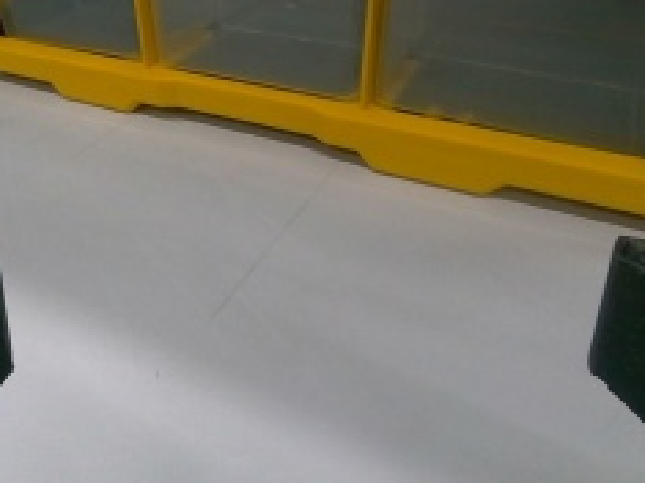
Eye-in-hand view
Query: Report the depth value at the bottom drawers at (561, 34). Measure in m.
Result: 0.226
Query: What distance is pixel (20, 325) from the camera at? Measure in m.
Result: 0.192
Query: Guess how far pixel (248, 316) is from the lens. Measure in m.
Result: 0.201
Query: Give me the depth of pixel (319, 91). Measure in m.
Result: 0.275
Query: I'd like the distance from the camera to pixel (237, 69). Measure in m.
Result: 0.287
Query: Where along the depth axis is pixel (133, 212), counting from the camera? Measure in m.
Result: 0.245
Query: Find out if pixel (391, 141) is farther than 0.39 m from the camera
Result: Nope
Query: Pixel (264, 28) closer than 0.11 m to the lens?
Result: Nope
